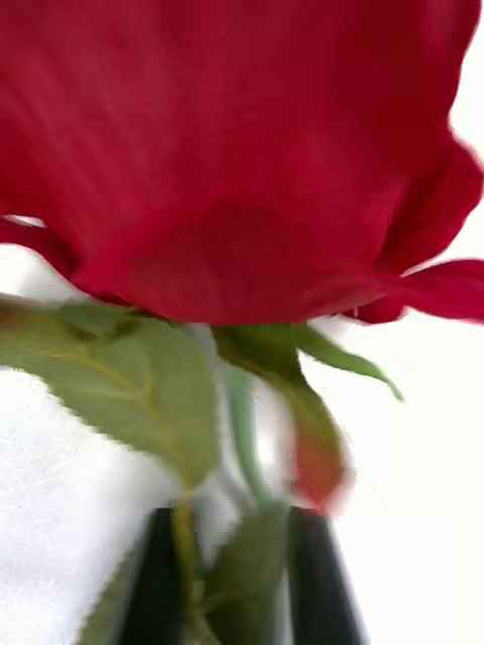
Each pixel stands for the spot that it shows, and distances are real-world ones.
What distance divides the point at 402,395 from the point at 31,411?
94 millimetres

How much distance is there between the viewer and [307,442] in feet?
0.305

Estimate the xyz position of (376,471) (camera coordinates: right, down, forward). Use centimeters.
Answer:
(3.8, 4.1, 10.9)

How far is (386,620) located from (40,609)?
0.313 ft

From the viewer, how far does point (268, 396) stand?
0.299 ft

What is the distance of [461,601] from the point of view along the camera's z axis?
0.381ft

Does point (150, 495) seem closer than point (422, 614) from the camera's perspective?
Yes

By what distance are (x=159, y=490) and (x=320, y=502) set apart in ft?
0.125

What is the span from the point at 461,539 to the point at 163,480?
0.296ft

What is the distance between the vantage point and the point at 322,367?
9.1cm

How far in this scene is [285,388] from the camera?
3.57 inches

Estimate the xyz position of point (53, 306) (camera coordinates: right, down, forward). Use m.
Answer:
(-0.040, -0.003, 0.084)

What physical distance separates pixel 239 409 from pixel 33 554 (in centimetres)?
6.6

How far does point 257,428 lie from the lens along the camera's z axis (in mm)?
92

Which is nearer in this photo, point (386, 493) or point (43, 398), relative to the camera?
point (43, 398)

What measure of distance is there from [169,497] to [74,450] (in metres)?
0.025

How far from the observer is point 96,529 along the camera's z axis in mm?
100

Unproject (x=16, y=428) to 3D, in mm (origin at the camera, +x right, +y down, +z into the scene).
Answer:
(-54, 26, 96)

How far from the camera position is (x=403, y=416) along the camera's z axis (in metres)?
0.108

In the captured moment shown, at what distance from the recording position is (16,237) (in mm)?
82
